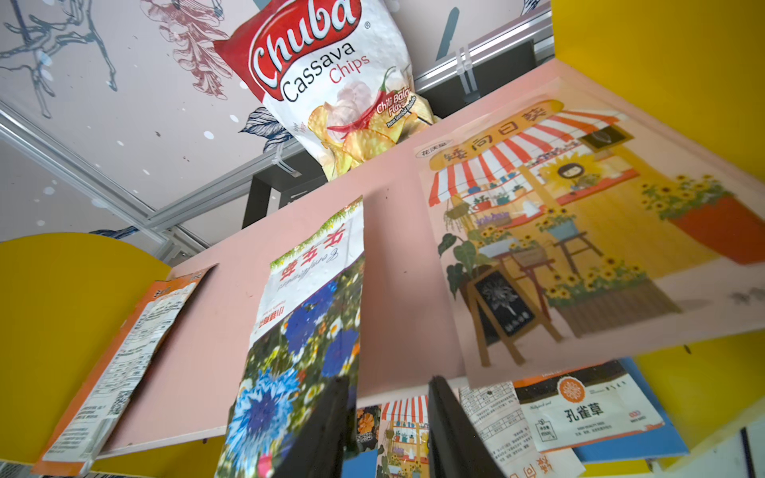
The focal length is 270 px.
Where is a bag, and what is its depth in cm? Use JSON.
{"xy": [320, 55], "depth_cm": 26.1}
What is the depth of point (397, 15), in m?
0.31
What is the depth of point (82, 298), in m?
0.28
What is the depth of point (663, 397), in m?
0.24
